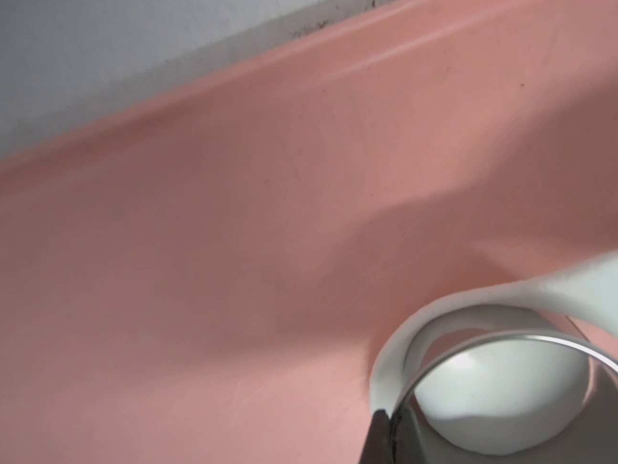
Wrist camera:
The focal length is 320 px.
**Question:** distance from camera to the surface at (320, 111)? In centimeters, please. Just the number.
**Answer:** 10.7

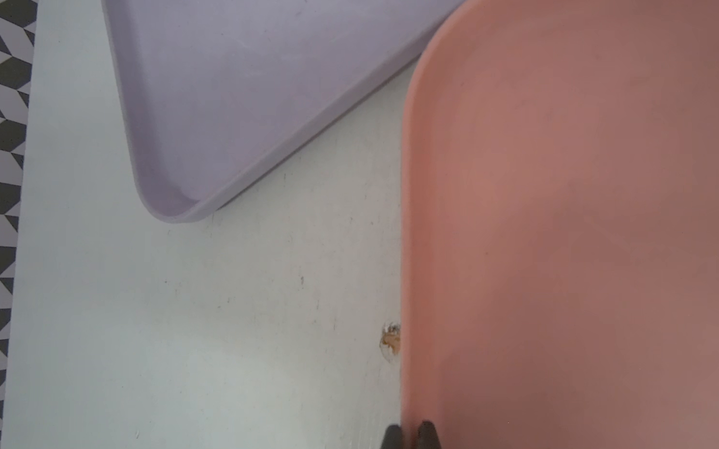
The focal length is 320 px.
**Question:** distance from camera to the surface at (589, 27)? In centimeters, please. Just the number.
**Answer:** 8.7

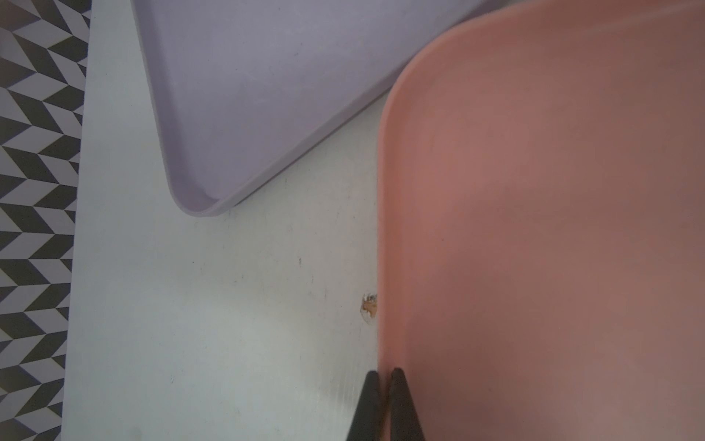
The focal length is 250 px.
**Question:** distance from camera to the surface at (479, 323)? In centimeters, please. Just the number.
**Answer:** 9.5

